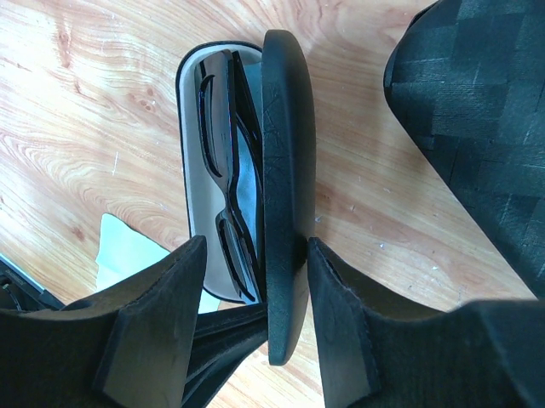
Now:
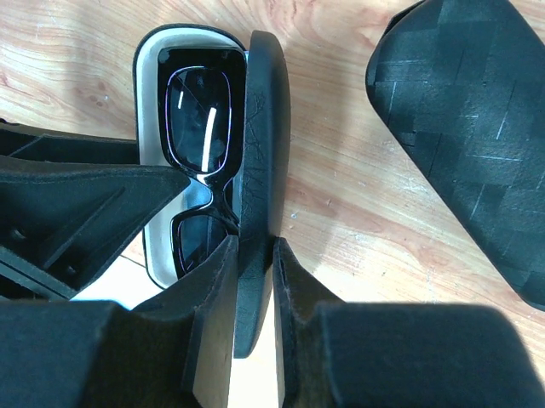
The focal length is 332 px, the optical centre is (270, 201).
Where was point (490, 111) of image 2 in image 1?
[515, 113]
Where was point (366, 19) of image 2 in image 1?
[392, 20]
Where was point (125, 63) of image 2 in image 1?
[169, 70]
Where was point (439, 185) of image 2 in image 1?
[461, 194]
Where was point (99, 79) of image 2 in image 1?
[148, 85]
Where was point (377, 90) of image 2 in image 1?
[394, 91]
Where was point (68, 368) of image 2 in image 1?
on the gripper
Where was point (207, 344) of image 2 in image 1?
on the gripper
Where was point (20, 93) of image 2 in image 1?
[89, 98]
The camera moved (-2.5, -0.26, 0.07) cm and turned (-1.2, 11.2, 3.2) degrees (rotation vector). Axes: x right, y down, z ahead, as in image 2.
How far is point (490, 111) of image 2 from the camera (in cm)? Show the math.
Match in image 1: (515, 113)
Lens distortion: small
Corrected for the turn = (515, 113) rotated by (1.2, -11.2, -3.2) degrees = (423, 105)
Parallax in x = 423 - 490 = -67 px
Pixels from centre = 423 - 270 = 153 px
Depth = (focal length * move right - pixels from centre * move ahead) / parallax = (332 * (-2.5) - 153 * 0.07) / (-67) = (-830 - 10.71) / (-67) = -840.71 / (-67) = 12.5 cm
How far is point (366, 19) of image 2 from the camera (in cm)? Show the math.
Match in image 1: (392, 20)
Lens distortion: small
Corrected for the turn = (392, 20) rotated by (1.2, -11.2, -3.2) degrees = (314, 15)
Parallax in x = 314 - 366 = -52 px
Pixels from centre = 314 - 270 = 44 px
Depth = (focal length * move right - pixels from centre * move ahead) / parallax = (332 * (-2.5) - 44 * 0.07) / (-52) = (-830 - 3.08) / (-52) = -833.08 / (-52) = 16.0 cm
